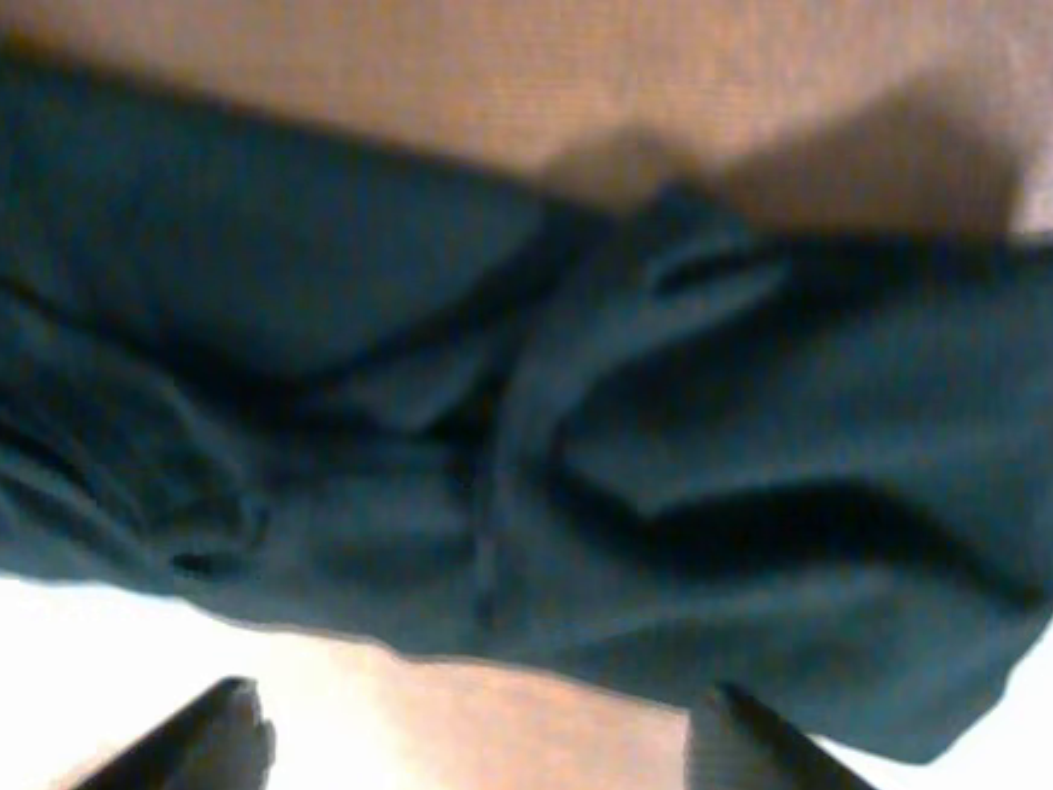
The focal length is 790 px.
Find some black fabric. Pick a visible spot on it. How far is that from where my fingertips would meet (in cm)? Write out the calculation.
Where the fingertips would meet: at (474, 720), depth: about 9.5 cm
Black fabric: at (286, 378), depth: about 25.9 cm
Ahead = object depth - fingertip depth = 25.9 - 9.5 = 16.4 cm
Right of the fingertips: about -6.3 cm
Down from the fingertips: about -5.3 cm
Straight-line distance = sqrt(ahead^2 + right^2 + down^2) = sqrt(16.4^2 + (-6.3)^2 + (-5.3)^2) = 18.4 cm
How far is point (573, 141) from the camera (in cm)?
22.7
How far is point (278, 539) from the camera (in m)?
0.256
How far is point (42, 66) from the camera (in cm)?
25.7
